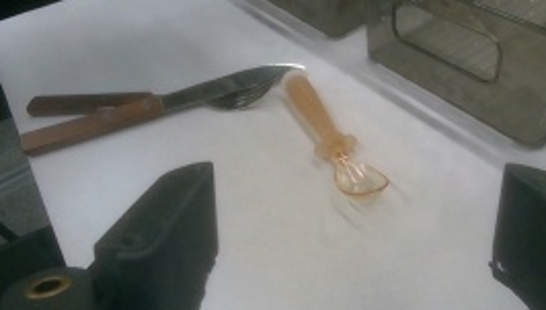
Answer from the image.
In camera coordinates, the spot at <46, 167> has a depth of 31.6 cm.
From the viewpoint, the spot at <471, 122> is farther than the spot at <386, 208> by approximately 3.6 cm.
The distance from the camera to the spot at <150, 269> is 6.8 cm.
